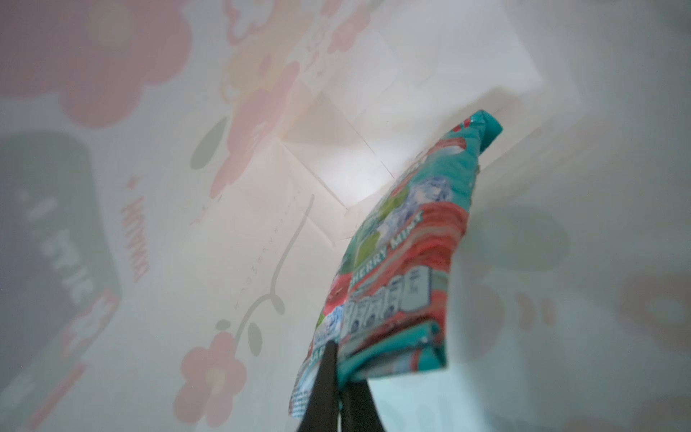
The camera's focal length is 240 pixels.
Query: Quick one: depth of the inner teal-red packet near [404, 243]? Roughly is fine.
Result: 9 centimeters.
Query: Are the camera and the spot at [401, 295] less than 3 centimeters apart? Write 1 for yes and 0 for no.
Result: 0
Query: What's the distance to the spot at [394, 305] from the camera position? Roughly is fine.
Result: 7 centimeters.
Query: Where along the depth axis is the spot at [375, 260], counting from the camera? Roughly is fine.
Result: 10 centimeters.
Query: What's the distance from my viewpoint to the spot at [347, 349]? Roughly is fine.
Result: 8 centimeters.
